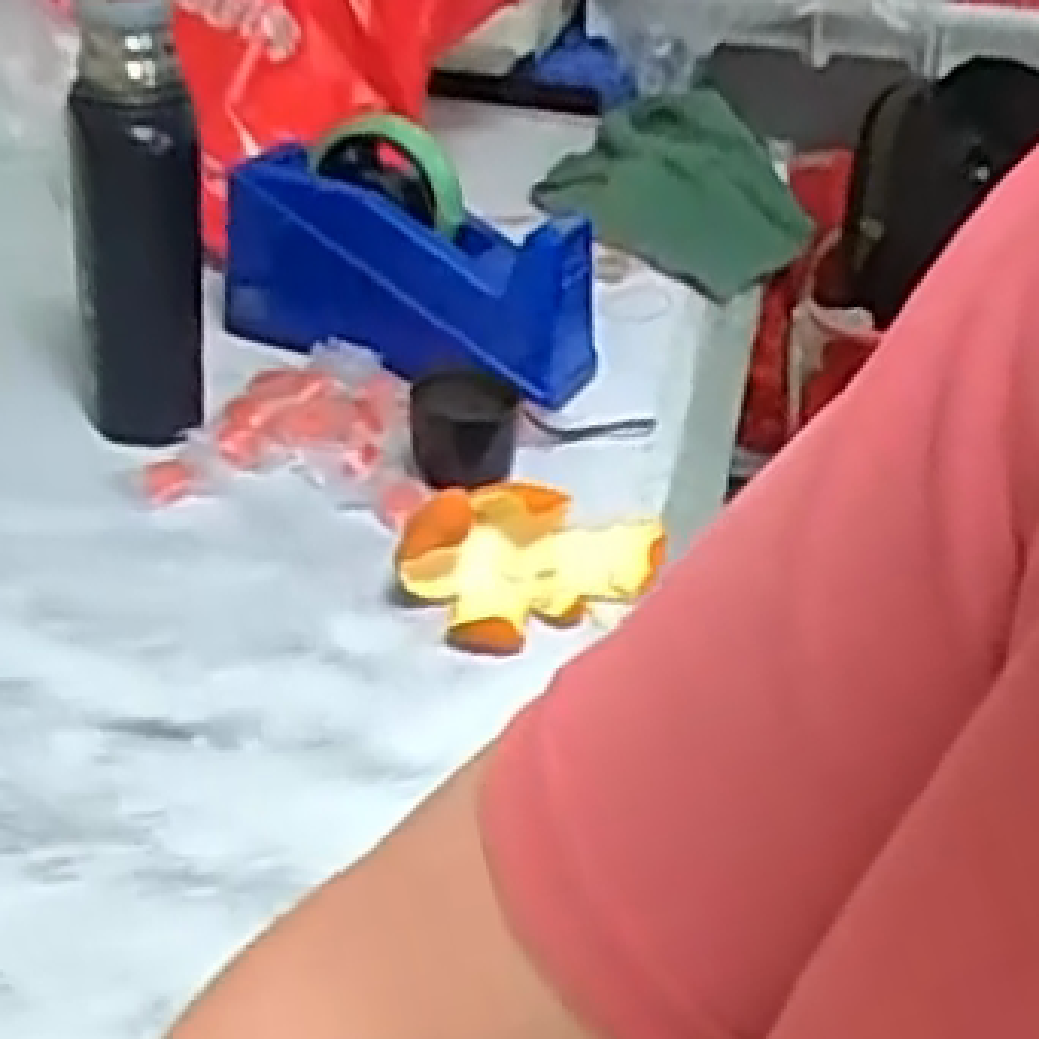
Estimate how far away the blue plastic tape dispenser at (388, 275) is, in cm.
88.7
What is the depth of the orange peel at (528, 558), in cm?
72.2
